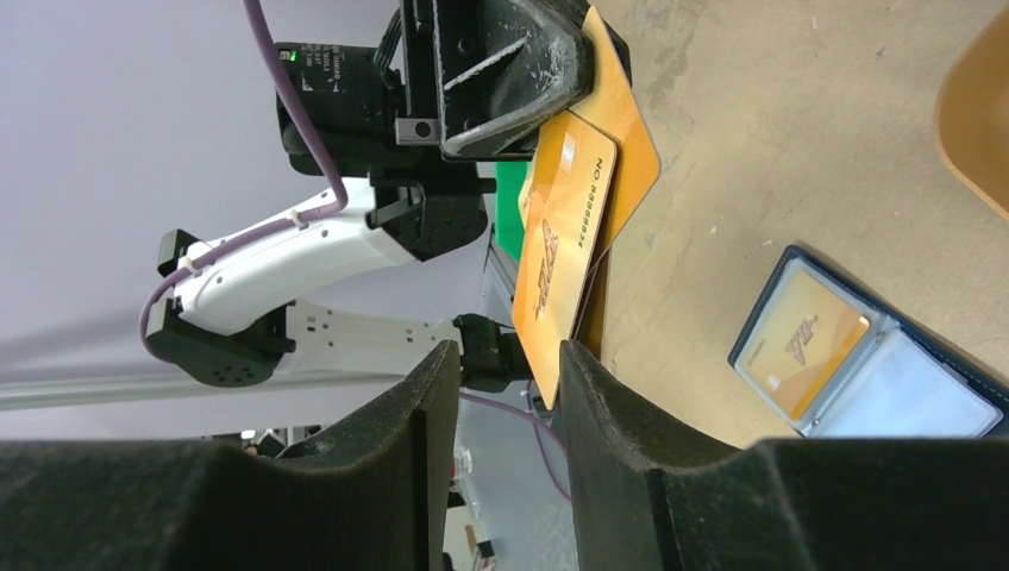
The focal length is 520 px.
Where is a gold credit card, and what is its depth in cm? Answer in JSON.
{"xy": [803, 339], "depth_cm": 32.0}
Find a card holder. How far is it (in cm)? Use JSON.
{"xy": [891, 333], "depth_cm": 27.3}
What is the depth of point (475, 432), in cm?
103.4
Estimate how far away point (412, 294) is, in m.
0.915
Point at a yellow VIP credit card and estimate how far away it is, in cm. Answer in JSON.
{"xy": [565, 190], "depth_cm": 15.1}
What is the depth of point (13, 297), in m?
0.707
